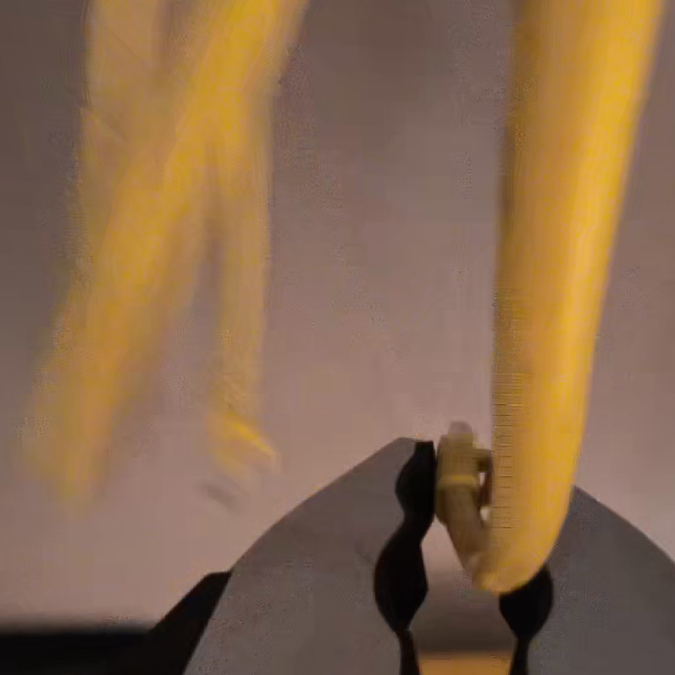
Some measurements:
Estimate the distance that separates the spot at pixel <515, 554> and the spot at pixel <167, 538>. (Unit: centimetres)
That's roughly 23.6 centimetres.
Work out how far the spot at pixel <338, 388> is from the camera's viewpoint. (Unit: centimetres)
About 30.4 centimetres.
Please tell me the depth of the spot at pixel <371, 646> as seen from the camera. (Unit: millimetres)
It's roughly 79 millimetres from the lens.
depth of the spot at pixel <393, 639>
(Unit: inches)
It's about 3.1 inches away.
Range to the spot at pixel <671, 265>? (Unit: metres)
Approximately 0.358 metres.
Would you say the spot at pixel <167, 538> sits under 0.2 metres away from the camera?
no
